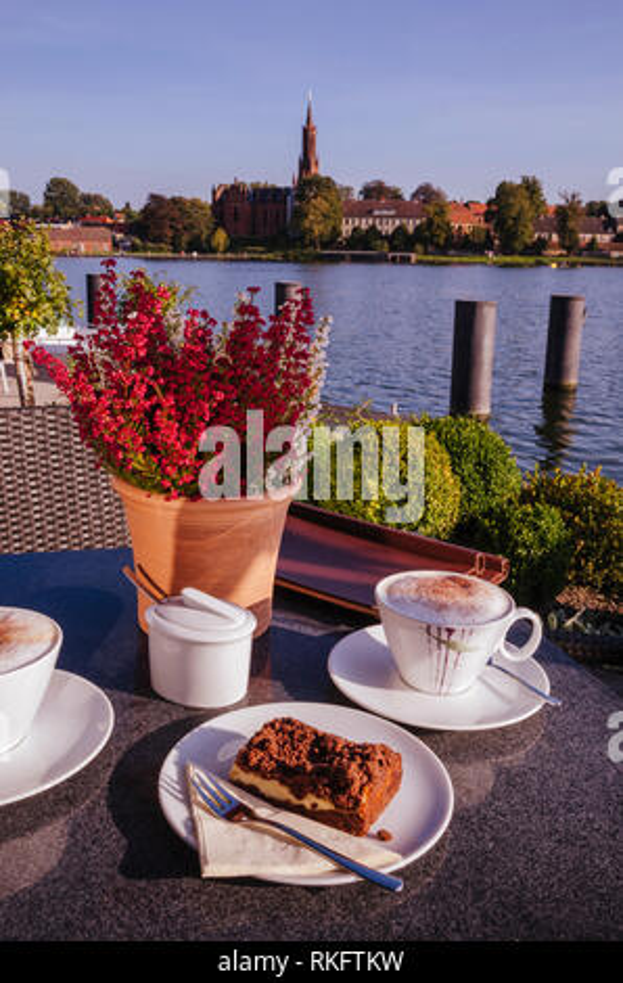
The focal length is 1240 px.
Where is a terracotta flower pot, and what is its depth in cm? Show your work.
Location: (208, 546)
Opposite edges: (128, 523), (274, 565)
Size in pixels = √((274 − 128)² + (565 − 523)²) = 152 px
Real size ≈ 12.8 cm
Distance from the camera = focal length × real size ÷ size in pixels = 1240 × 12.8 ÷ 152 = 104.4 cm
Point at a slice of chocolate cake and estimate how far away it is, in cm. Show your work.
Location: (318, 774)
Opposite edges: (239, 753), (394, 793)
Size in pixels = √((394 − 239)² + (793 − 753)²) = 160 px
Real size ≈ 10.7 cm
Distance from the camera = focal length × real size ÷ size in pixels = 1240 × 10.7 ÷ 160 = 82.9 cm
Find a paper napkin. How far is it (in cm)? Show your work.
Location: (270, 843)
Opposite edges: (195, 831), (398, 860)
Size in pixels = √((398 − 195)² + (860 − 831)²) = 205 px
Real size ≈ 12.9 cm
Distance from the camera = focal length × real size ÷ size in pixels = 1240 × 12.9 ÷ 205 = 78.0 cm
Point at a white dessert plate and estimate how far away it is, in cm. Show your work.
Location: (345, 722)
Opposite edges: (170, 751), (452, 797)
Size in pixels = √((452 − 170)² + (797 − 751)²) = 286 px
Real size ≈ 19.9 cm
Distance from the camera = focal length × real size ÷ size in pixels = 1240 × 19.9 ÷ 286 = 86.3 cm
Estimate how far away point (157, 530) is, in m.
1.033
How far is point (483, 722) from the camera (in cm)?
95.5
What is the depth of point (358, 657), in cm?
105.7
